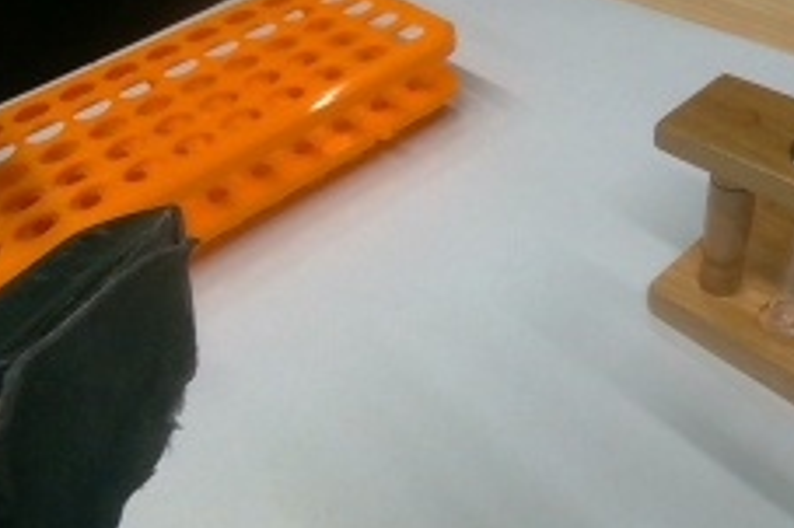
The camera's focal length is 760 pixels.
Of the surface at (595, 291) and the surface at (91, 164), the surface at (595, 291) is lower.
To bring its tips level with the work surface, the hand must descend 141 millimeters.
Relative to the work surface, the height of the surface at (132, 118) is 49 millimeters.
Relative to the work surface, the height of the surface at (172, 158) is 49 millimeters.
